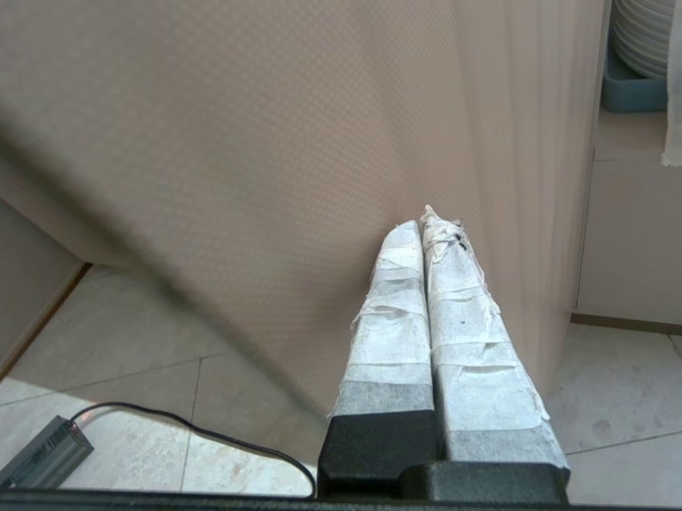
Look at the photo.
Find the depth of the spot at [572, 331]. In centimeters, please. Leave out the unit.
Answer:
81.0
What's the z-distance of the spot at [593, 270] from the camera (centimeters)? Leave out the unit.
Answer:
66.9
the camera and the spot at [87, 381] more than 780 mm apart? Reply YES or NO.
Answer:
YES
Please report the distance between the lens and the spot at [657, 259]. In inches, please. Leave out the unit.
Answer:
23.7
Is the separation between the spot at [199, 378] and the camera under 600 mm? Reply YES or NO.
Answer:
NO
